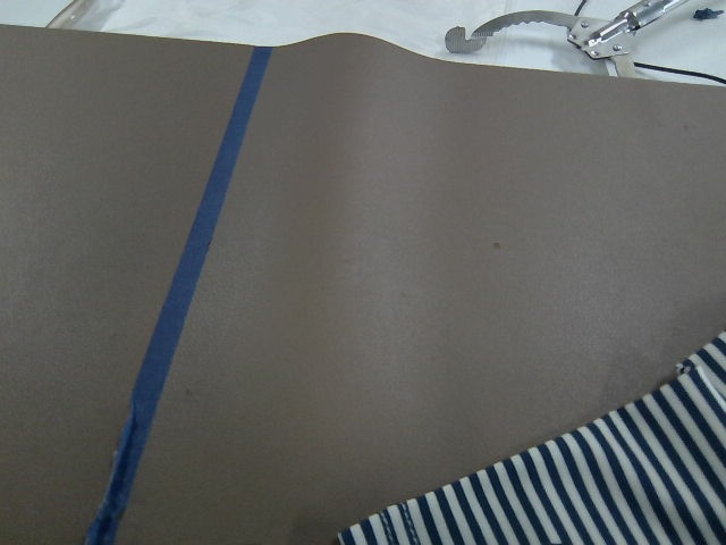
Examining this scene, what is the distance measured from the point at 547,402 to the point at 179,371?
129 millimetres

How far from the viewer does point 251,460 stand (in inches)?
6.71

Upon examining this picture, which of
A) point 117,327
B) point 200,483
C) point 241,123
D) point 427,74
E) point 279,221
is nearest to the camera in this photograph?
point 200,483

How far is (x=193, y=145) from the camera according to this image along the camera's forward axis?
243 millimetres

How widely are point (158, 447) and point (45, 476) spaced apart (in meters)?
0.035

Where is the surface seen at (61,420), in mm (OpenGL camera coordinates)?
(-101, -48, -176)

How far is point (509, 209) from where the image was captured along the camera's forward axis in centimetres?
22.8

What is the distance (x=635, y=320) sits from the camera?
7.89 inches

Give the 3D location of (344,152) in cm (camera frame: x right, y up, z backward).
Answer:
(-0.9, 5.7, -24.3)

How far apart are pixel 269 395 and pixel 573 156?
17.4 centimetres

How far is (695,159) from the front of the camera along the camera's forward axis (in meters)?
0.246

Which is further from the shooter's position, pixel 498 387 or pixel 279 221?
pixel 279 221

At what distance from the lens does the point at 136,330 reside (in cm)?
19.4

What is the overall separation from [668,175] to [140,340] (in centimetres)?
23.6

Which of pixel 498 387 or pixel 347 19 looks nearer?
pixel 498 387

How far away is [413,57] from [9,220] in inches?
8.10

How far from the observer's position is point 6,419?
0.175m

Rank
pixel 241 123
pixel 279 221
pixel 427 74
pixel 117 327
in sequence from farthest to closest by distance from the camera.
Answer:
pixel 427 74, pixel 241 123, pixel 279 221, pixel 117 327

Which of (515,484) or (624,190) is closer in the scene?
(515,484)

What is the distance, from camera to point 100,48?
280mm

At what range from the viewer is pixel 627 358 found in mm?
192

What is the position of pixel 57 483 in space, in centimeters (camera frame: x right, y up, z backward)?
(-9.6, -6.5, -16.5)

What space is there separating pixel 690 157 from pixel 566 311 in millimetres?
112
